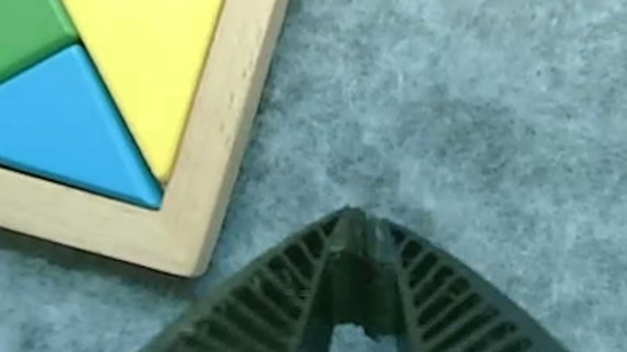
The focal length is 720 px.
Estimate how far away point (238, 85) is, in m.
0.128
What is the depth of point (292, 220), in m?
0.132
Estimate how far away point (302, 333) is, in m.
0.094
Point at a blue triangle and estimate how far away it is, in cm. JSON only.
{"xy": [48, 123], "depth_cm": 12.6}
